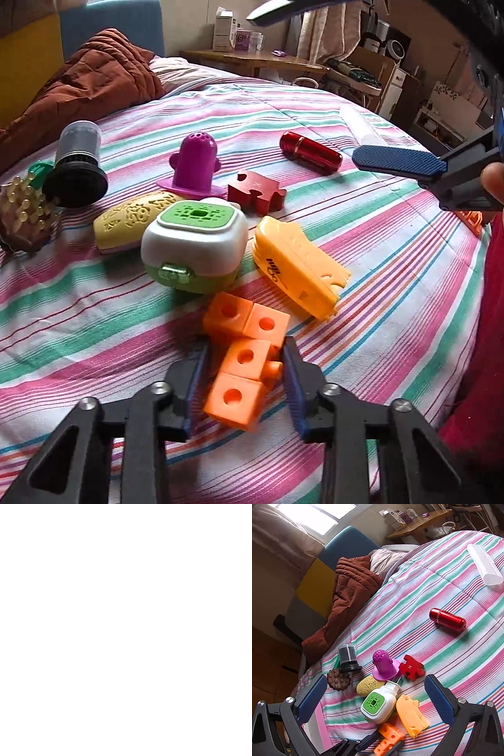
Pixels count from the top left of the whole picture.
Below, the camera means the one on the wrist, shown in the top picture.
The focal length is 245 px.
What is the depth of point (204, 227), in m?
0.109
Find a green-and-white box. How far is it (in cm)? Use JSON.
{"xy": [194, 243], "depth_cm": 10.5}
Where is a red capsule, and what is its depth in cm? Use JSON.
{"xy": [312, 151], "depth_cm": 23.2}
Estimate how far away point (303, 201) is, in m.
0.204
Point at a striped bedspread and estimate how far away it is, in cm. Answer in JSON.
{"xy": [47, 318], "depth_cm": 11.9}
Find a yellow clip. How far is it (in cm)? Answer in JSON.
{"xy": [297, 267], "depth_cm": 13.1}
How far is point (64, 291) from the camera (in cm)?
13.2
